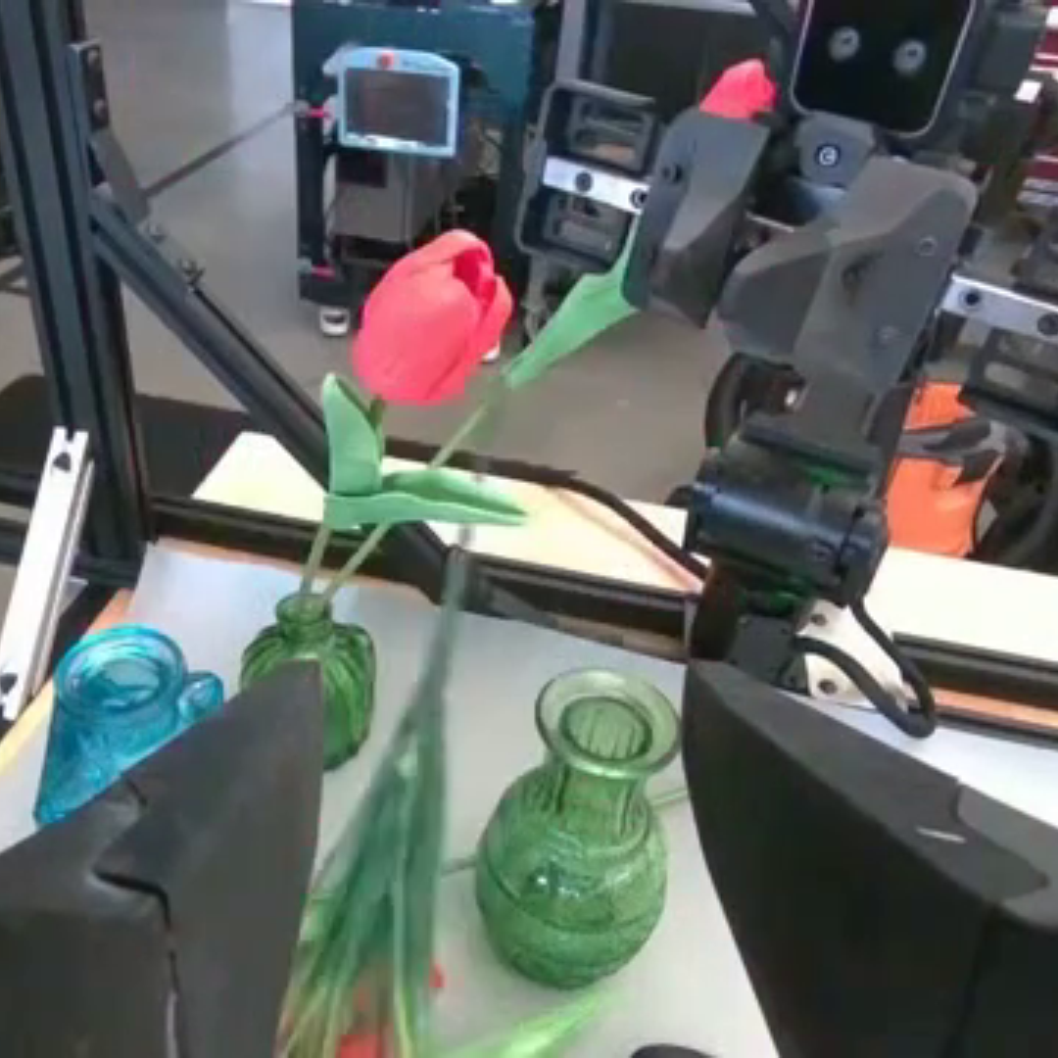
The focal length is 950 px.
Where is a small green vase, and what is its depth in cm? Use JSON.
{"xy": [571, 853], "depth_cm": 34.3}
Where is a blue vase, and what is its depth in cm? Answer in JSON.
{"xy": [133, 695], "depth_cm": 33.8}
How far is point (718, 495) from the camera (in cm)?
44.6
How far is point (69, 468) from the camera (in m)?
0.50
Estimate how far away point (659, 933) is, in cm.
40.3
